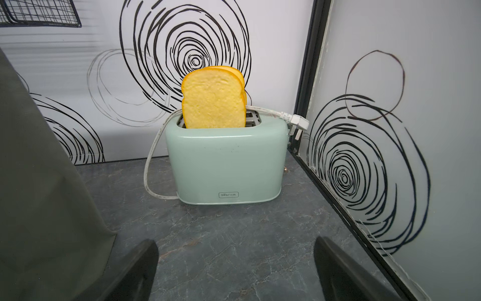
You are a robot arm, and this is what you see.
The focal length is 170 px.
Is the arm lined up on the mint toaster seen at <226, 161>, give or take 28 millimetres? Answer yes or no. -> No
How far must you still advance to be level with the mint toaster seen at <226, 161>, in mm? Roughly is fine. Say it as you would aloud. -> One hundred eighty-nine millimetres
